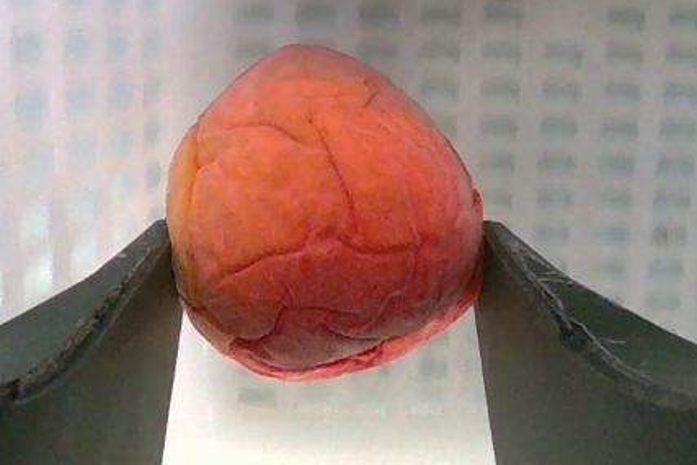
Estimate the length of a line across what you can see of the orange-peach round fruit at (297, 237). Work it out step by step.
Physical size ≈ 5.6 cm
Opposite edges: (191, 322), (435, 128)
Size in pixels = sqrt((435 - 191)^2 + (322 - 128)^2) = 312 px
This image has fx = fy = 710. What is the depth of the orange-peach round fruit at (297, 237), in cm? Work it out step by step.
Distance from the camera = focal length * physical size / size in pixels = 710 * 5.6 / 312 = 12.7 cm
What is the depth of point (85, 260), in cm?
14.2
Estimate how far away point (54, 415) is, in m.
0.078
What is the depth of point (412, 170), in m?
0.122
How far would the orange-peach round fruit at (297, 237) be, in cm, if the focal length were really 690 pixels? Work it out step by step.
Distance from the camera = focal length * physical size / size in pixels = 690 * 5.6 / 312 = 12.4 cm
